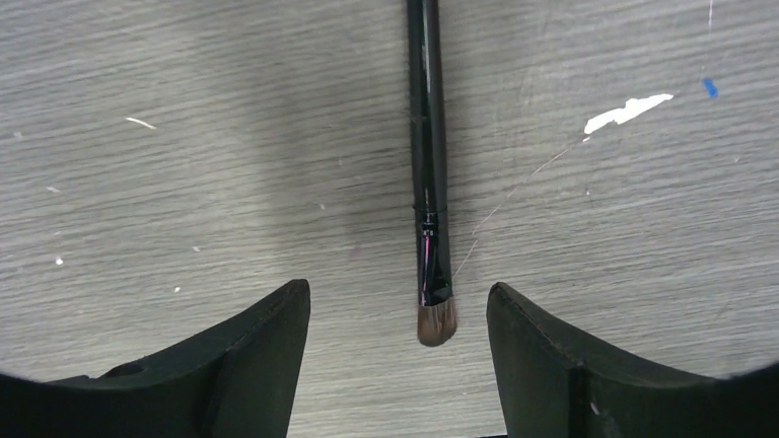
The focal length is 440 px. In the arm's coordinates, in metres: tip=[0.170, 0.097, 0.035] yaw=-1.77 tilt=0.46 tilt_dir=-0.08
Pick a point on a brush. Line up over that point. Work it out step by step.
Brush: at (437, 313)
Going straight down, the gripper lands at: (400, 255)
Offset right in the image ≈ 0.015 m
Offset up in the image ≈ -0.025 m
Image right, in the arm's axes = (cos(yaw), sin(yaw)) = (cos(-1.77), sin(-1.77)) = (-0.198, -0.980)
Image up, in the arm's axes = (-sin(yaw), cos(yaw)) = (0.980, -0.198)
Move = offset right × image right + offset up × image up = 0.015 × (-0.198, -0.980) + (-0.025) × (0.980, -0.198) = (-0.027, -0.010) m
Target = tip + move = (0.170, 0.097) + (-0.027, -0.010) = (0.143, 0.087) m
Distance to move = √((-0.027)² + (-0.010)²) = 0.029 m
Lined up before moving (within 0.02 m)? 0.029 ≥ 0.02, so no
